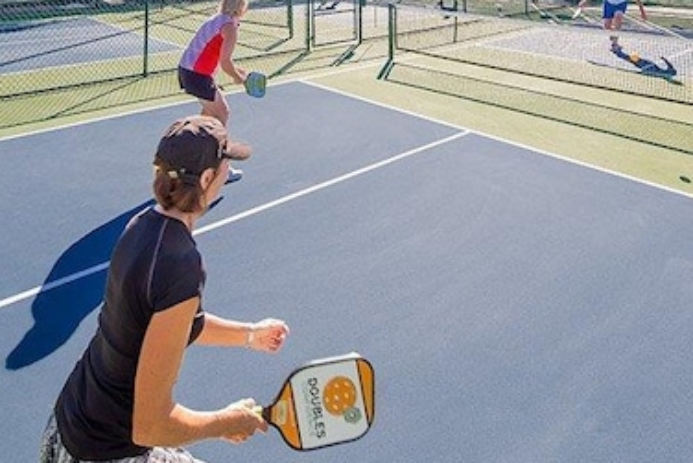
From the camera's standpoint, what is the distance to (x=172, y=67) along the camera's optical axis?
1579cm

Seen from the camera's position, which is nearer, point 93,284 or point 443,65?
point 93,284

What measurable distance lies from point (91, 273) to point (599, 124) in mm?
8107

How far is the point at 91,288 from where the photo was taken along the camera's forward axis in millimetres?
6249

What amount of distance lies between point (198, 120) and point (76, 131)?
9.11m

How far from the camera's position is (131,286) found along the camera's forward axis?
226 centimetres

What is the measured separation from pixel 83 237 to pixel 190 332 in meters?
5.17

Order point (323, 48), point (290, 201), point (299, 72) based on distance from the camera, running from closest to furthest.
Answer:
point (290, 201) < point (299, 72) < point (323, 48)

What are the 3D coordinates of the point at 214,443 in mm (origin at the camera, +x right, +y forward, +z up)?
(-799, 4418, -1282)

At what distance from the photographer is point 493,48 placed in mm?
17665

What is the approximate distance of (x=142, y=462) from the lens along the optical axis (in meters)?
2.44

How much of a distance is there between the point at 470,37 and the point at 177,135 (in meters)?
18.1

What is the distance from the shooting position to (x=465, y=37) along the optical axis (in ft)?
63.4

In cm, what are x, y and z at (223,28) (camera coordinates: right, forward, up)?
(-146, 839, 242)

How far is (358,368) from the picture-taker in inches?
99.5

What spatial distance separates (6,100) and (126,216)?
21.7 feet

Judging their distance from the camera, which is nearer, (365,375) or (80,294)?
(365,375)

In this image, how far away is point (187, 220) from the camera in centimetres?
241

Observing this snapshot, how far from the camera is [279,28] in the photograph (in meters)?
21.4

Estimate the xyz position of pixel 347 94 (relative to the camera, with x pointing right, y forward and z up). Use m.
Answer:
(0.02, 13.11, 2.54)

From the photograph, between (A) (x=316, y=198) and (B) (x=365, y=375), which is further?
(A) (x=316, y=198)

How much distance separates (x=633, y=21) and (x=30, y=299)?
21156 mm

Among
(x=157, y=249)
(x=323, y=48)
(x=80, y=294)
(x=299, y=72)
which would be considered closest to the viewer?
(x=157, y=249)
